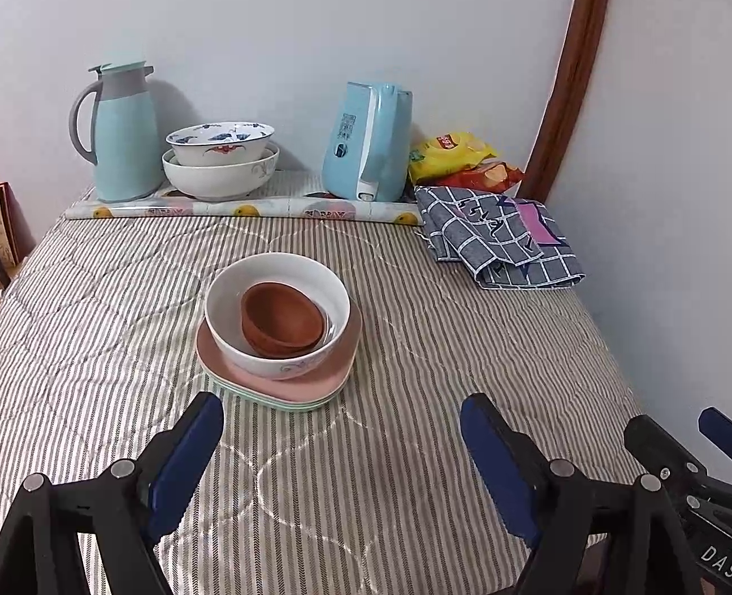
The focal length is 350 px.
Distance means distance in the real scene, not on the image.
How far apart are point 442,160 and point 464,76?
0.673ft

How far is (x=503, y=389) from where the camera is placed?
0.349 m

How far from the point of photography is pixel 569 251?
0.519m

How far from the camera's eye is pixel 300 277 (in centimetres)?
32.1

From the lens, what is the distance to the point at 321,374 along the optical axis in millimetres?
277

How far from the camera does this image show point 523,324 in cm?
43.3

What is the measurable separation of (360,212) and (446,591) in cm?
48.5

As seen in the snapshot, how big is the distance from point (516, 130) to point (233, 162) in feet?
1.989

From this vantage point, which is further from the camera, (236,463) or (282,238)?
(282,238)

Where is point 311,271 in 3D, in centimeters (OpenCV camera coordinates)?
(-5.0, -2.4, 31.9)

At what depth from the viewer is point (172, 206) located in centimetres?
45.0

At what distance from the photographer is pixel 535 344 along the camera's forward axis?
0.411 metres

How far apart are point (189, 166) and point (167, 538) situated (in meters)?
0.473

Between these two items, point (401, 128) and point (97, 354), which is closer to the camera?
point (97, 354)

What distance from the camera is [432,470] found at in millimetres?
272

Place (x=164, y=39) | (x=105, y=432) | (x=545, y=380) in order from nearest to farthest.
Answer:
(x=105, y=432)
(x=545, y=380)
(x=164, y=39)

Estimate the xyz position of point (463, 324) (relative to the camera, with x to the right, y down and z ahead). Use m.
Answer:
(0.119, 0.033, 0.409)

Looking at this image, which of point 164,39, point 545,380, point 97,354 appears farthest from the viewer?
point 164,39

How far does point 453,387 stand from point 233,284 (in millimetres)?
237

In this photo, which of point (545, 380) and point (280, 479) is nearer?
point (280, 479)

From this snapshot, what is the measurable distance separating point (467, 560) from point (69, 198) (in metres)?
0.924

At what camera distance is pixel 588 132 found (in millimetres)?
571

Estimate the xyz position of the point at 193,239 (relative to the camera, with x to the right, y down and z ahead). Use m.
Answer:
(-0.238, -0.081, 0.434)
